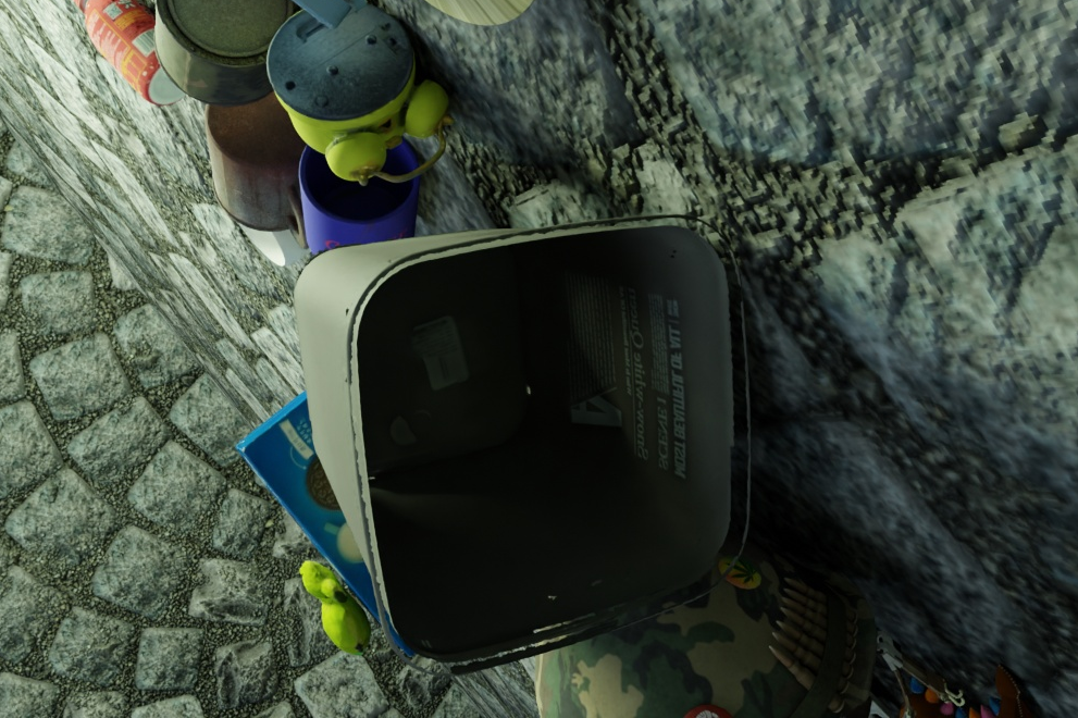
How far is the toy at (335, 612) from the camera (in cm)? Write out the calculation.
Endpoints: (315, 561), (358, 654)
Actual size ≈ 9.0 cm
Size in the image = √((358 − 315)² + (654 − 561)²) = 102 px
Focal length ≈ 1000 px
Depth = focal length × actual size / size in the image = 1000 × 9.0 / 102 = 88.2 cm
